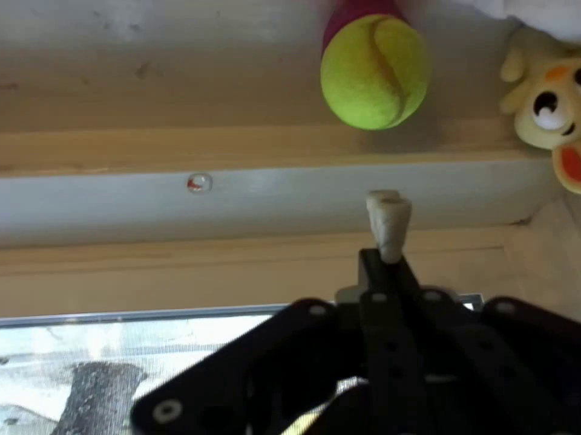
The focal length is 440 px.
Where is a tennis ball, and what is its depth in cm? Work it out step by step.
Position in the image: (375, 73)
Edges: (321, 71), (428, 71)
Size in pixels = 428 - 321 = 107 px
True size ≈ 6.0 cm
Depth = focal length · true size / size in pixels = 440 · 6.0 / 107 = 24.7 cm
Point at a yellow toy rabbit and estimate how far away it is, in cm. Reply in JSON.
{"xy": [570, 101], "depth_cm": 25.3}
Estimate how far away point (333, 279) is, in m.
0.322
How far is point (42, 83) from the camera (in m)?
0.317
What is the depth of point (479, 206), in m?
0.347
